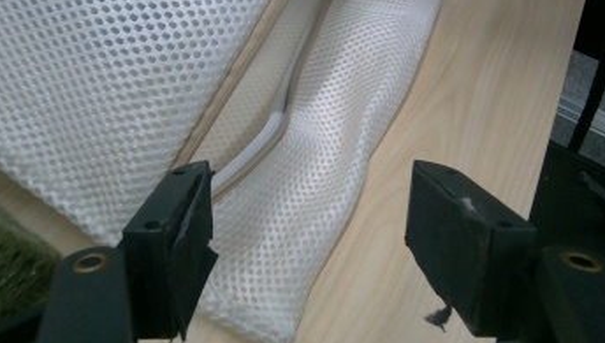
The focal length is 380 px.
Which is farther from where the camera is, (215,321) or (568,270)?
(215,321)

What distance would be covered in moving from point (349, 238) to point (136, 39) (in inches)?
5.05

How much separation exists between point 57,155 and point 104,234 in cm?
3.8

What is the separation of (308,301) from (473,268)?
0.106 m

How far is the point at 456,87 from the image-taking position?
0.249 m

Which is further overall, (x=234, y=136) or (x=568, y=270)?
(x=234, y=136)

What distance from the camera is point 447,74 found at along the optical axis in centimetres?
25.3

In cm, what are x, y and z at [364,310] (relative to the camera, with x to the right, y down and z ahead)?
(2.7, 6.2, 17.2)

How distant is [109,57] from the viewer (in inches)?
5.66

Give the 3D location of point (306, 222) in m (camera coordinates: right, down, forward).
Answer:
(0.002, 0.024, 0.178)

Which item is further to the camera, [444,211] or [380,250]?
[380,250]

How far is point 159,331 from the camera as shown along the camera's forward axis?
0.070 meters

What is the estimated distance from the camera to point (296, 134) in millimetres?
198

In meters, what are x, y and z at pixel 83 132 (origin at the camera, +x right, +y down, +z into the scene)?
(-0.088, -0.016, 0.148)

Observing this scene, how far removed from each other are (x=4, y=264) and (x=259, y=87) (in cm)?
13.7

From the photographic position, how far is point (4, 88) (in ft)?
0.484

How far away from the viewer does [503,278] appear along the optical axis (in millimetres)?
73

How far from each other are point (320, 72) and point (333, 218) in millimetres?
88

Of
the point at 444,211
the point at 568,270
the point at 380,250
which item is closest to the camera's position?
the point at 568,270

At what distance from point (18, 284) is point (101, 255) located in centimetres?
10.0

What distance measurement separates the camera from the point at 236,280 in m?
0.164

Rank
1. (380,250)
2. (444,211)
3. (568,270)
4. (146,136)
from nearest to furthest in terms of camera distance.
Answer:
1. (568,270)
2. (444,211)
3. (146,136)
4. (380,250)

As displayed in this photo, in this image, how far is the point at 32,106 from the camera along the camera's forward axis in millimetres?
149
